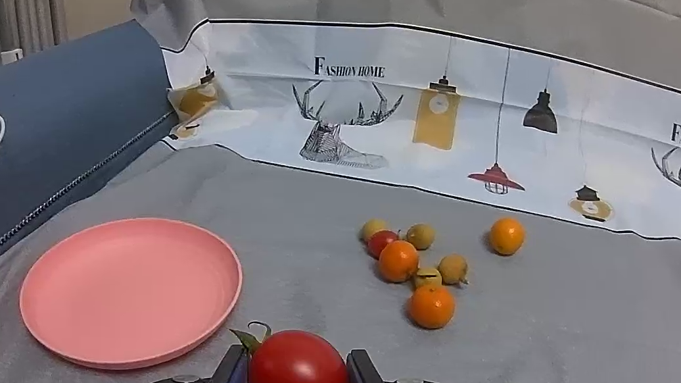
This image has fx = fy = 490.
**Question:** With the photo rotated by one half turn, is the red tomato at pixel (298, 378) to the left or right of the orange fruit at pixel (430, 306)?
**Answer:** Right

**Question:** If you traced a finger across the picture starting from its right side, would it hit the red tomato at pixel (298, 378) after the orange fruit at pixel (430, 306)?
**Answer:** Yes

